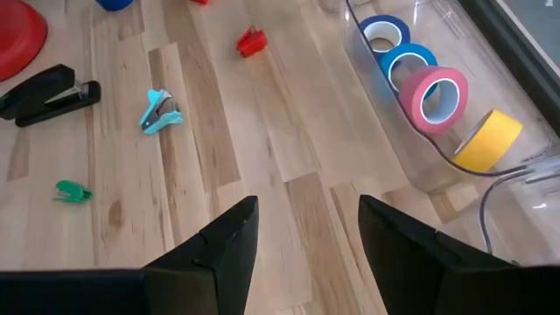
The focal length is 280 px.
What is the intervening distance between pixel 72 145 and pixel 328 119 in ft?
1.103

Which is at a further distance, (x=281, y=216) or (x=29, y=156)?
(x=29, y=156)

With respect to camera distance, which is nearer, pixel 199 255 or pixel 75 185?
pixel 199 255

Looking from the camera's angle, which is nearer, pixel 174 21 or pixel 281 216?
pixel 281 216

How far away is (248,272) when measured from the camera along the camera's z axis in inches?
3.55

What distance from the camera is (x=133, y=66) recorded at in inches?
15.93

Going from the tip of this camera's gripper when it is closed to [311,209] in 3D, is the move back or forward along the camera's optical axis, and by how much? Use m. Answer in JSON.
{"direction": "forward", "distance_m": 0.187}

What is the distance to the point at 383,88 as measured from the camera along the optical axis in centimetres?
32.6

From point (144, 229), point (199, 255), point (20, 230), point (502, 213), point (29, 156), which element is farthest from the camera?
point (29, 156)

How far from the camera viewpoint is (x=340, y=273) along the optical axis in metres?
0.271

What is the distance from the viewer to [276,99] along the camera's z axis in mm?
348

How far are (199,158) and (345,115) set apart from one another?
0.178m

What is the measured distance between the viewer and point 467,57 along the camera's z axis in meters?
0.324

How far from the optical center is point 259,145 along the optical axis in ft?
1.084

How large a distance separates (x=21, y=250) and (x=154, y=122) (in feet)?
0.705

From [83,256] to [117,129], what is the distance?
157mm

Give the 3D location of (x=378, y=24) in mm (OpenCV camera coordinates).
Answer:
(108, -154, 326)

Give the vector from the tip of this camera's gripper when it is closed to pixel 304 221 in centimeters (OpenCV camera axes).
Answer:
(1.1, 4.7, 18.4)

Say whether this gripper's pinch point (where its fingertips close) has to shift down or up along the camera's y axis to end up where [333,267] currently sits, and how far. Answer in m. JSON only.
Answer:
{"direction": "down", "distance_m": 0.087}

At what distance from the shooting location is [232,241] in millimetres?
71

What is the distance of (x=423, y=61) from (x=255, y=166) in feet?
0.672

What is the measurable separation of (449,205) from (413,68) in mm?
139

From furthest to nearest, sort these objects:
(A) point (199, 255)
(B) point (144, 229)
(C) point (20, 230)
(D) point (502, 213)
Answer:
(C) point (20, 230), (B) point (144, 229), (D) point (502, 213), (A) point (199, 255)

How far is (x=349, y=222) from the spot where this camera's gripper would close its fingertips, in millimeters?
190

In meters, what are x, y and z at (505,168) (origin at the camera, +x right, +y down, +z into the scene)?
(0.217, 0.010, 0.277)

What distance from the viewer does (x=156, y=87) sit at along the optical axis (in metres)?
0.384

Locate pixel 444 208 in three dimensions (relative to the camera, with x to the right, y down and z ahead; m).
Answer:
(0.155, 0.049, 0.275)
